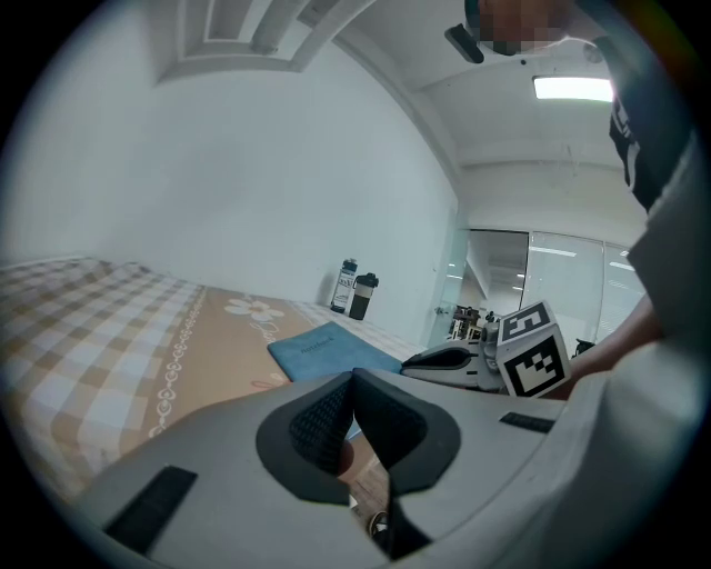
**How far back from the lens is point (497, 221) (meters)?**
2.021 m

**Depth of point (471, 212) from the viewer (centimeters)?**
227.6 cm

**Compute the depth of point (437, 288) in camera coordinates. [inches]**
72.4 in

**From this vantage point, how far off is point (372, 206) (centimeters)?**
95.7 cm

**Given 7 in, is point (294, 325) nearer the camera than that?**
no

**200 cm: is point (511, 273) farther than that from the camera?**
yes

